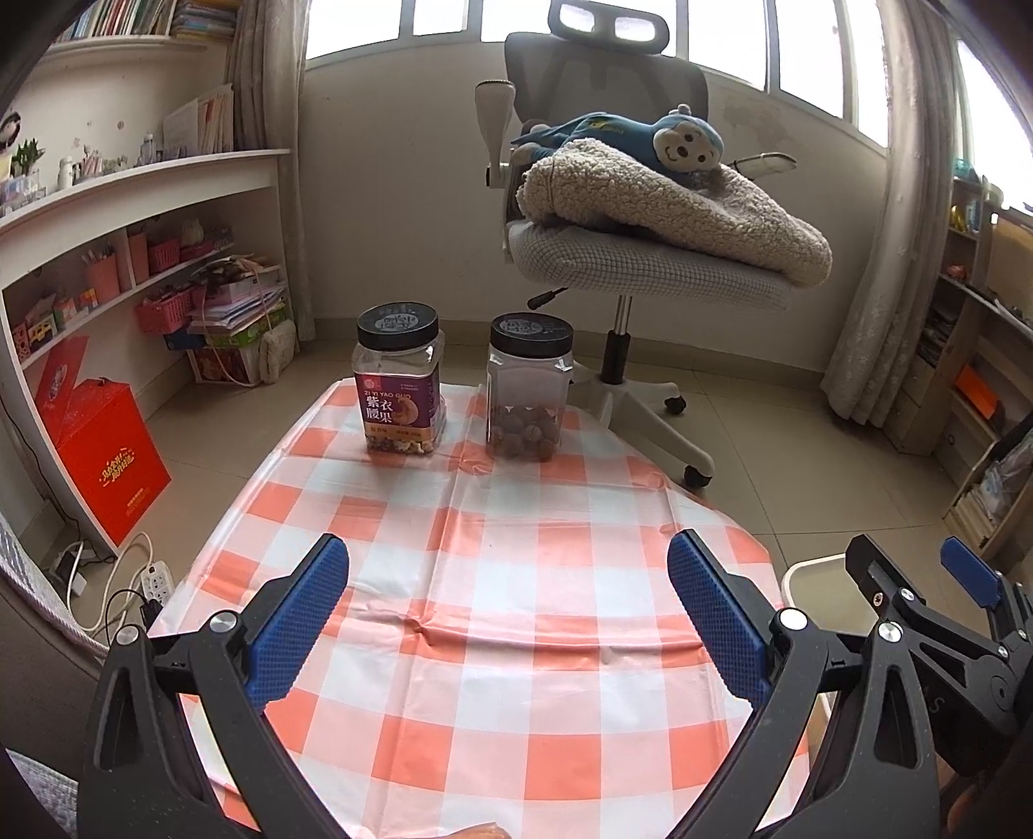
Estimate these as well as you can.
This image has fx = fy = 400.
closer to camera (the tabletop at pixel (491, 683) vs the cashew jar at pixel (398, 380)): The tabletop.
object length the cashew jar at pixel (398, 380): 7.2 inches.
